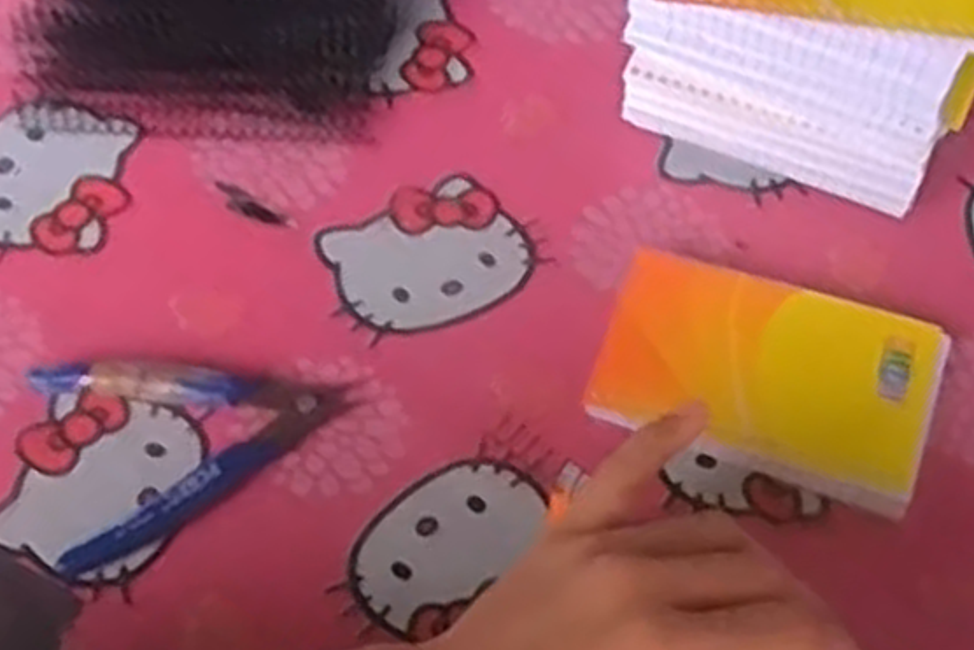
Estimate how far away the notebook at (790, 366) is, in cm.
52.1
